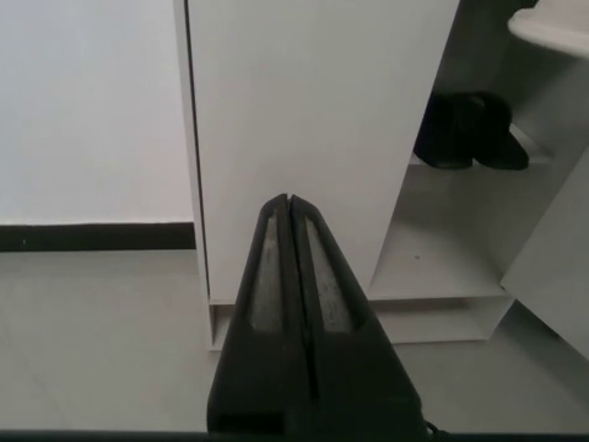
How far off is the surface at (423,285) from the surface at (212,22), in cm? I'd say 56.2 centimetres.
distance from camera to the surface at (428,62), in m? Around 0.431 metres.
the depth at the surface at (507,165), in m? Approximately 0.600 metres.
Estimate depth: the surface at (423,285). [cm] Somewhere near 72.8 centimetres.
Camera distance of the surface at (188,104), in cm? 39.6 centimetres.
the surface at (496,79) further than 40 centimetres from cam yes
